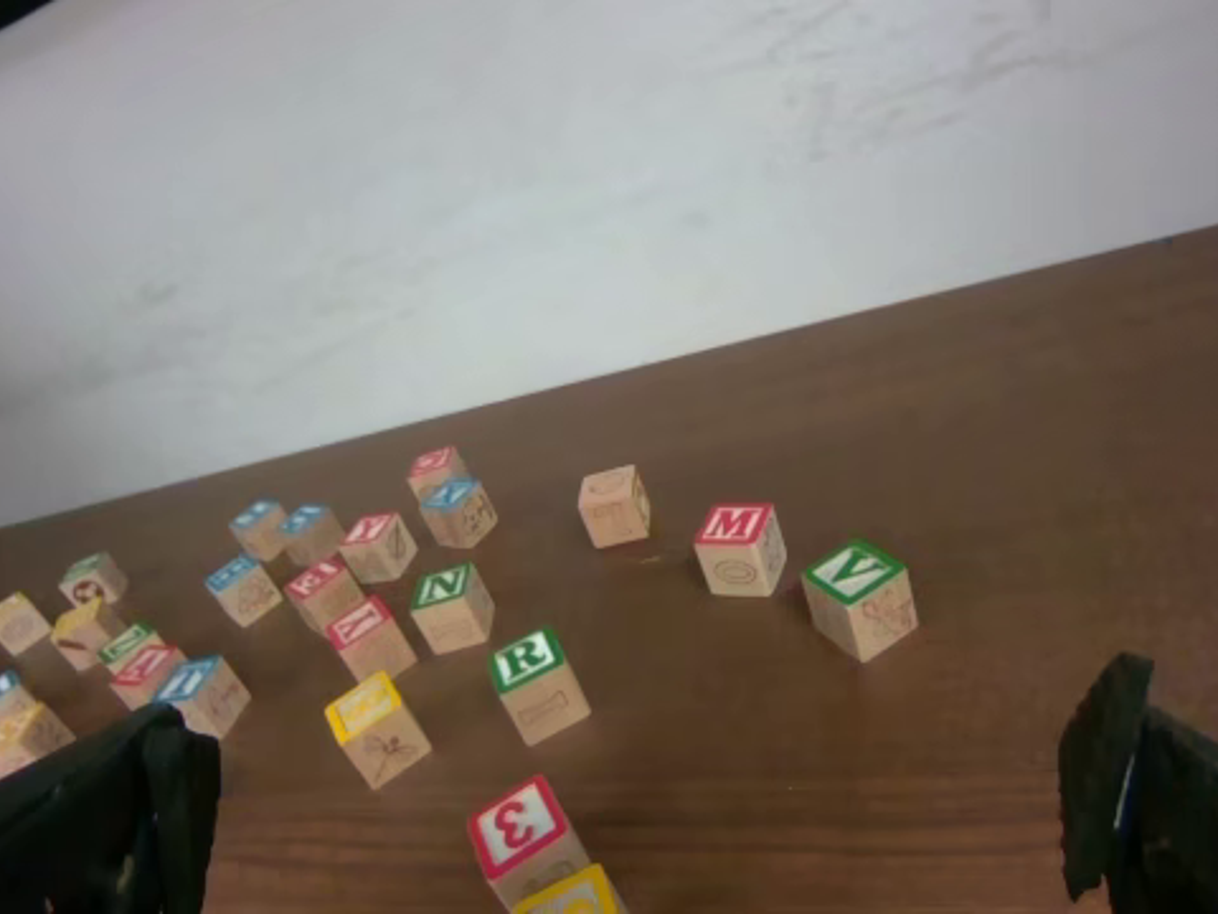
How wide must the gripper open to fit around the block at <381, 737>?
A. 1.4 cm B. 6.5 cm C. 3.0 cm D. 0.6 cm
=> C. 3.0 cm
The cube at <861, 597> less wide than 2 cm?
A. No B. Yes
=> A. No
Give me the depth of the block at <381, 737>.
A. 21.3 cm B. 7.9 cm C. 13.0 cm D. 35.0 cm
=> D. 35.0 cm
